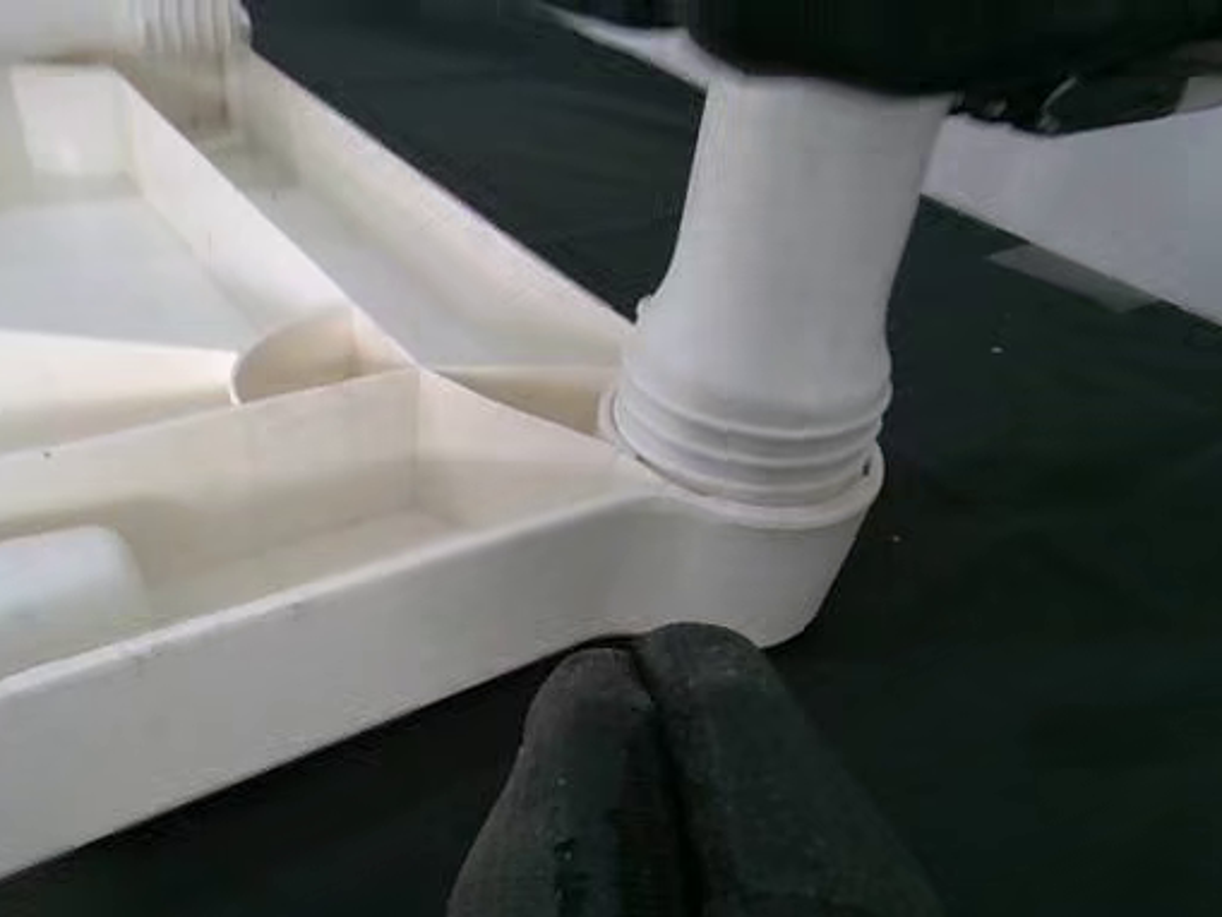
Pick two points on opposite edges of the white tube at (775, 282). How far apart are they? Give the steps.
Actual size ≈ 3.6 cm
Endpoints: (676, 258), (883, 310)
Apparent size = √((883 - 676)² + (310 - 258)²) = 213 px
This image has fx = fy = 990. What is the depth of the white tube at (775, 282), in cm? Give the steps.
Distance = focal length · actual size / apparent size = 990 · 3.6 / 213 = 16.7 cm
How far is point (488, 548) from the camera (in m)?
0.156
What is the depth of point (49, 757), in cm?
12.9
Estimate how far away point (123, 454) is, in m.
0.169
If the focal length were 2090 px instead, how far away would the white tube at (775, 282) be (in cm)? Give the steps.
Distance = focal length · actual size / apparent size = 2090 · 3.6 / 213 = 35.3 cm
